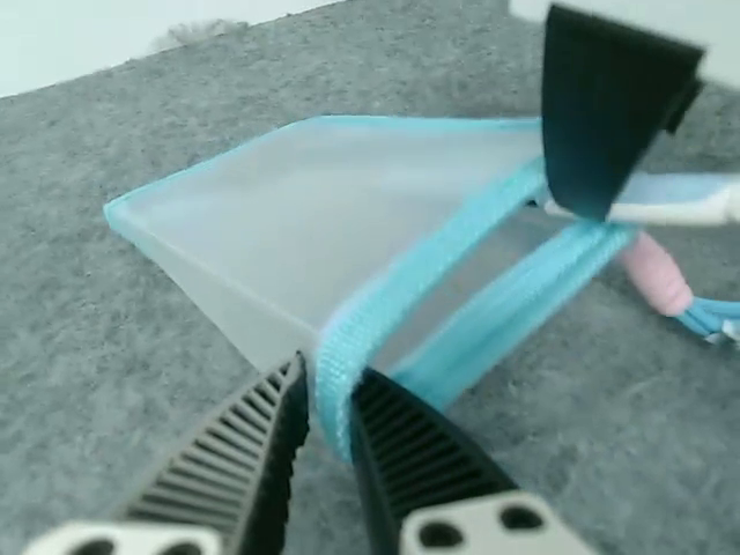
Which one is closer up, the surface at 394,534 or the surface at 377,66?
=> surface at 394,534
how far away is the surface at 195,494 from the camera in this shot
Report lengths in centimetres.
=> 8.3
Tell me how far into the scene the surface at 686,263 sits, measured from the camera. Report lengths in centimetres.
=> 22.7
